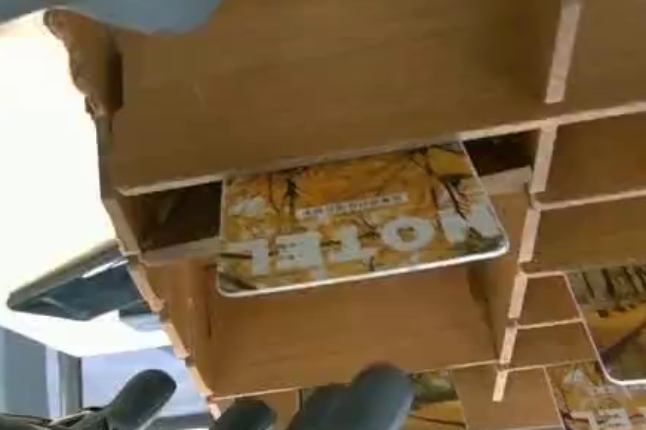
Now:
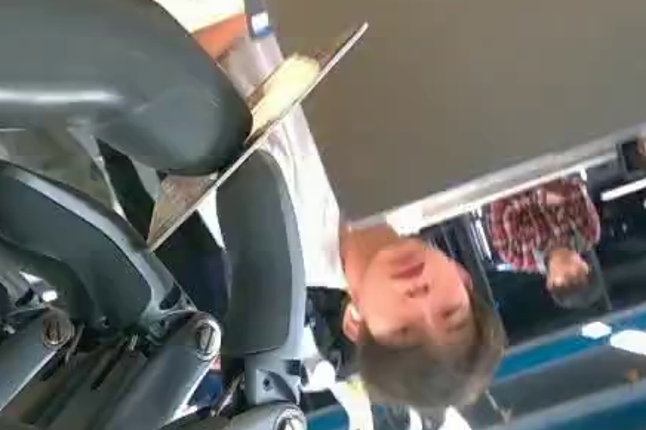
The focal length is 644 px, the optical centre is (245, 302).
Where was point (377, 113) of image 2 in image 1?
out of view
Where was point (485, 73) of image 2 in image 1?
out of view
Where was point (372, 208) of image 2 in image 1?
out of view
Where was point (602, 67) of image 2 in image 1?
out of view
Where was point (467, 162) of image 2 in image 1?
out of view
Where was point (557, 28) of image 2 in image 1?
out of view
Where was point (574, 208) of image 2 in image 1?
out of view
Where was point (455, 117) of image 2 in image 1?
out of view
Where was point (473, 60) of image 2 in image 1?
out of view
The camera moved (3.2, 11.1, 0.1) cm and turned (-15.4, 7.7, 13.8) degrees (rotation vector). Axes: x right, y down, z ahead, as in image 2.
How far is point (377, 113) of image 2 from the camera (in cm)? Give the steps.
In image 1: out of view, so can't triangulate
Depth by eye ≈ 40.5 cm
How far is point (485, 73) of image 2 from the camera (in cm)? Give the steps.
In image 1: out of view, so can't triangulate
Depth by eye ≈ 39.8 cm
